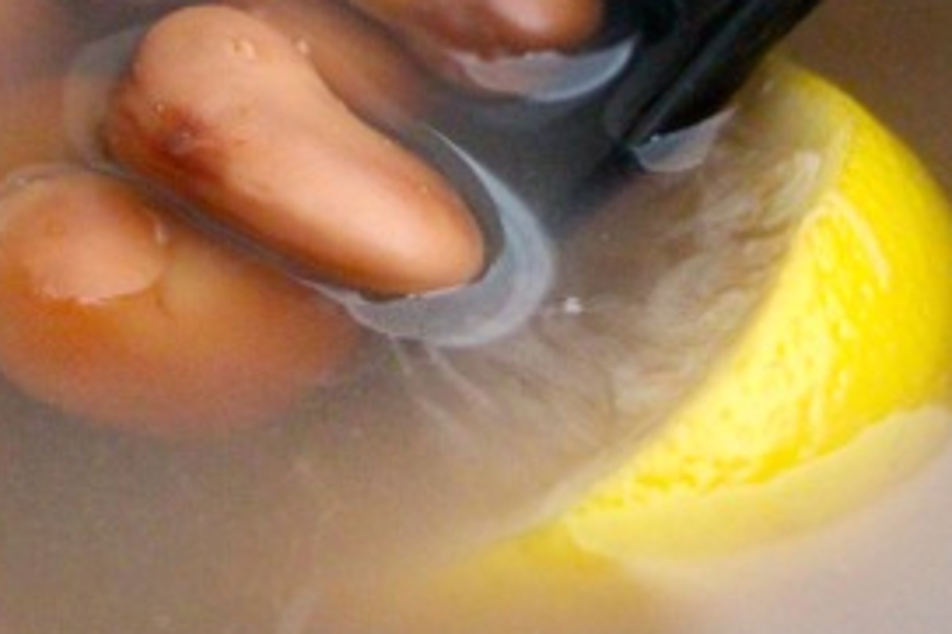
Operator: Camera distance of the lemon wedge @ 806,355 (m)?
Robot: Roughly 0.246 metres
